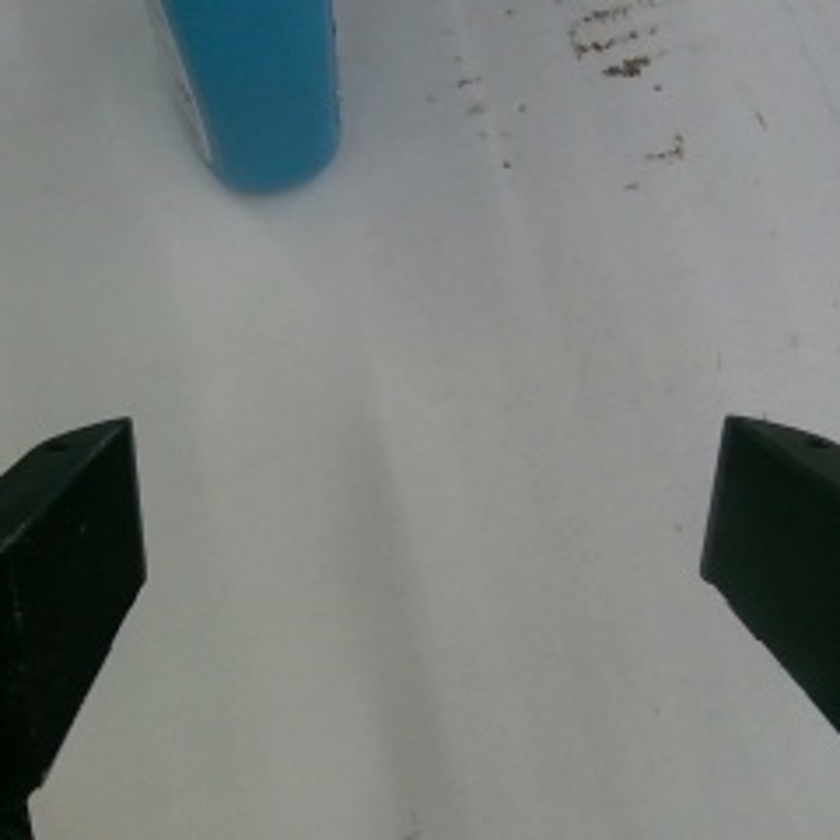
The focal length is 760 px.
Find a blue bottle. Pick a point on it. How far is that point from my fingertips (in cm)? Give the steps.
Where the fingertips would meet: at (416, 463), depth: about 11.2 cm
Blue bottle: at (250, 47), depth: about 17.8 cm
Forward = object depth - fingertip depth = 17.8 - 11.2 = 6.6 cm
Right of the fingertips: about -3.4 cm
Down from the fingertips: about -9.4 cm
Straight-line distance = sqrt(forward^2 + right^2 + down^2) = sqrt(6.6^2 + (-3.4)^2 + (-9.4)^2) = 12.0 cm
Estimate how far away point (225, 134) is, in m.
0.212
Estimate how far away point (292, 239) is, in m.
0.241
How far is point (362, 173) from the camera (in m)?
0.246
